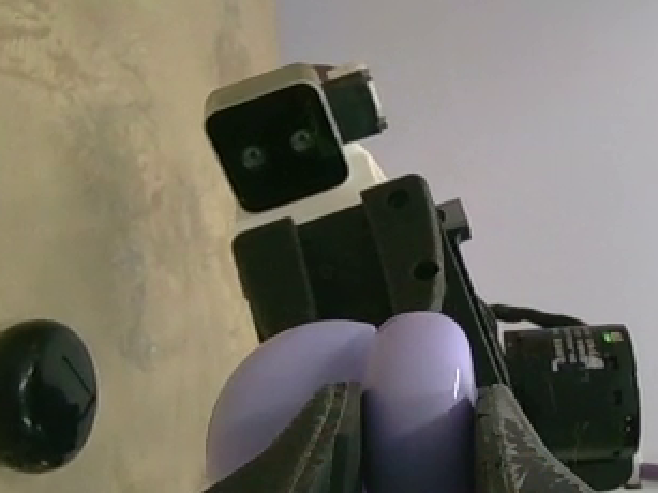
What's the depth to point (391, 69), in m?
About 0.738 m.

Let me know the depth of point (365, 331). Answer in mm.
About 164 mm.

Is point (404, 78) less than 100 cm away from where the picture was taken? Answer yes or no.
Yes.

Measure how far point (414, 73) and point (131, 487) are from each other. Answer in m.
About 0.473 m.

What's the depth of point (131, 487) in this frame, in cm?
About 37.0 cm.

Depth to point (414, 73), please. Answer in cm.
About 73.5 cm.

